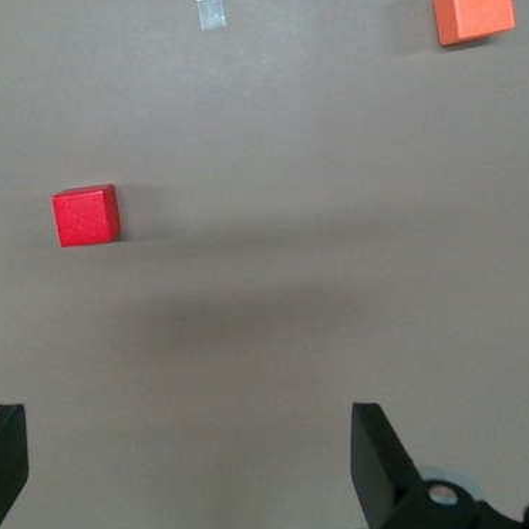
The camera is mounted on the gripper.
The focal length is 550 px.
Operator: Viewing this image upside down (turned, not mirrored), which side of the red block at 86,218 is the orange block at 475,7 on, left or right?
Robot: Left.
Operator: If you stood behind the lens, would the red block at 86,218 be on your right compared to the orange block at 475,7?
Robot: No.
